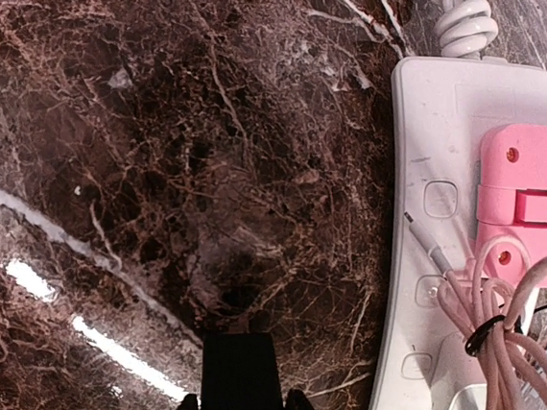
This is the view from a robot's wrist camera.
(1) is the robot's gripper to the right of the pink adapter at (514, 201)?
Solution: No
(2) jaws right of the long white power strip at (450, 101)?
Solution: No
(3) Should the gripper move down or up in the image if it needs to back off from the long white power strip at (450, 101)?
Solution: down
(4) Vertical direction only, in the image: which way is the long white power strip at (450, 101) from the pink adapter at (514, 201), up or down?
Solution: up
